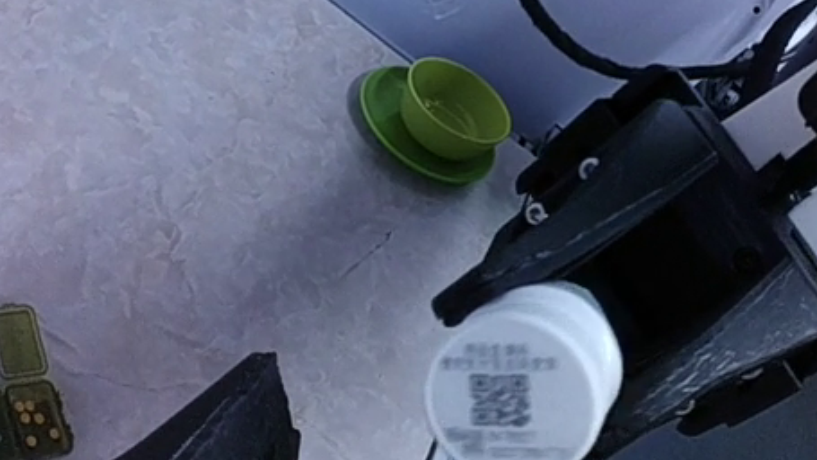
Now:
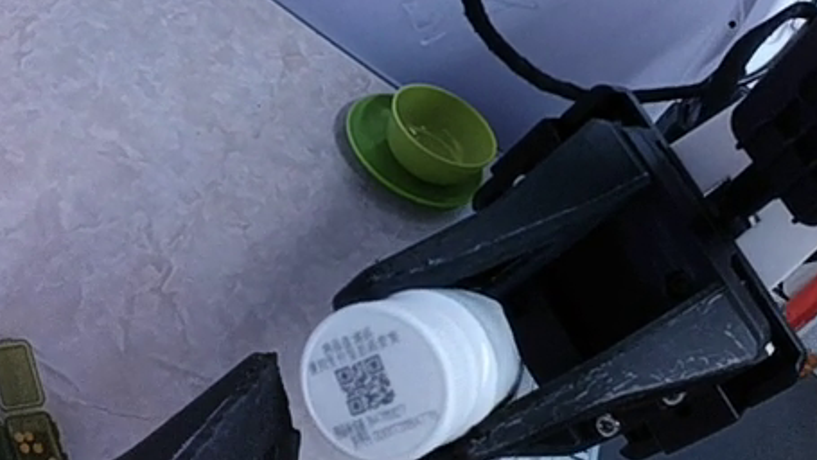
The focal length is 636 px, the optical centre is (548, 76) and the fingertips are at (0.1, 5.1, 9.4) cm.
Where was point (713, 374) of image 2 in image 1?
[795, 346]
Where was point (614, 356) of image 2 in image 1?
[715, 336]
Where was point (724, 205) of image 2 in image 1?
[780, 182]
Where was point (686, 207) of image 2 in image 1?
[750, 185]
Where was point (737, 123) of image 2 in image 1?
[804, 101]
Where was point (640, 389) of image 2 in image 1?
[737, 365]
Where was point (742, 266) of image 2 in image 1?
[800, 242]
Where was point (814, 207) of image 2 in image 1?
out of view
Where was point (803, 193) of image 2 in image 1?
out of view
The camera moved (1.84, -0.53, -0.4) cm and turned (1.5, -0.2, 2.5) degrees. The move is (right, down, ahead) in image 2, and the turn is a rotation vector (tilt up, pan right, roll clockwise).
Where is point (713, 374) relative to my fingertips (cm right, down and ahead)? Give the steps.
Match in image 1: (795, 346)
Lens distortion: too large to triangulate
Estimated depth ~ 12.3 cm
Right of the camera ~ 3.6 cm
Down from the camera ~ 6.4 cm
From the fingertips = (right, down, depth) - fingertips = (3.6, 6.4, 12.3) - (0.1, 5.1, 9.4) = (3.5, 1.3, 2.9) cm
Is that point where the fingertips would close? no
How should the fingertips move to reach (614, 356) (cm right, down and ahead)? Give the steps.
Match in image 1: (715, 336)
Lens distortion: significant, but it mostly cancels in the depth
Without the rotation = (715, 336) rotated by (-1.5, 0.2, -2.5) degrees = (731, 348)
Parallax in x = 731 - 614 = 117 px
Pixels from centre = 731 - 548 = 183 px
Depth = (focal length * move right - pixels from centre * move ahead) / parallax = (636 * 1.84 - 183 * (-0.4)) / 117 = (1170.24 - (-73.2)) / 117 = 1243.44 / 117 = 10.6 cm
Right of the camera ~ 1.2 cm
Down from the camera ~ 5.0 cm
From the fingertips = (right, down, depth) - fingertips = (1.2, 5.0, 10.6) - (0.1, 5.1, 9.4) = (1.1, -0.1, 1.2) cm
Is that point where the fingertips would close? maybe
